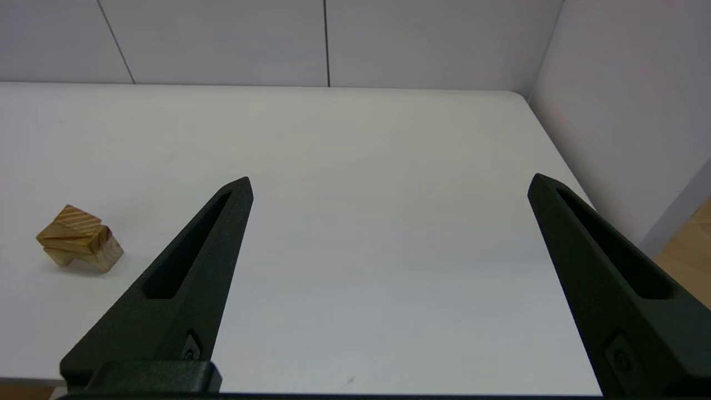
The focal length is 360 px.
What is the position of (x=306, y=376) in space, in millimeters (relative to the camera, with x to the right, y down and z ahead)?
(-41, 142, 292)

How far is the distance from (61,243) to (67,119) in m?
0.39

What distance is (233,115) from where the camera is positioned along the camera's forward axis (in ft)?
2.05

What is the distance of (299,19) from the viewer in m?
0.60

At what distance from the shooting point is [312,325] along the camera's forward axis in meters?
0.33

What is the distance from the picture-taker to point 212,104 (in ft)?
2.16

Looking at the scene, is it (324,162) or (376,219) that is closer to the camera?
(376,219)

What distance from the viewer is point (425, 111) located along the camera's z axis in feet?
2.08

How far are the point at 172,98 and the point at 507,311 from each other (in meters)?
0.68

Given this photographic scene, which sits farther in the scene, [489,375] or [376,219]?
[376,219]

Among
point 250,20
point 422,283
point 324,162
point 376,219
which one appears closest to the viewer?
point 422,283

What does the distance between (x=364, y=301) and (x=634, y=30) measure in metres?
0.44

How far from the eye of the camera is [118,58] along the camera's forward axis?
2.165 feet

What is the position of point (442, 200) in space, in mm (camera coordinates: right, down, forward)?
(109, -2, 455)

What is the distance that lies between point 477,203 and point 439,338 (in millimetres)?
197

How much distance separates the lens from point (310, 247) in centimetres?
39.7

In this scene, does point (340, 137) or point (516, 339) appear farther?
point (340, 137)

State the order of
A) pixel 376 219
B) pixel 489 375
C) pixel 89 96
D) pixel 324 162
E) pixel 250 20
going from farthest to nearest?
1. pixel 89 96
2. pixel 250 20
3. pixel 324 162
4. pixel 376 219
5. pixel 489 375

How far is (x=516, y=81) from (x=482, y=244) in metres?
0.40

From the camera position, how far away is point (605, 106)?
458mm

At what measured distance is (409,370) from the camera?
0.29m

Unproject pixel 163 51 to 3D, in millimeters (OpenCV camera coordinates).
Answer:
(-351, -273, 648)

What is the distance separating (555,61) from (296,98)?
0.45 metres
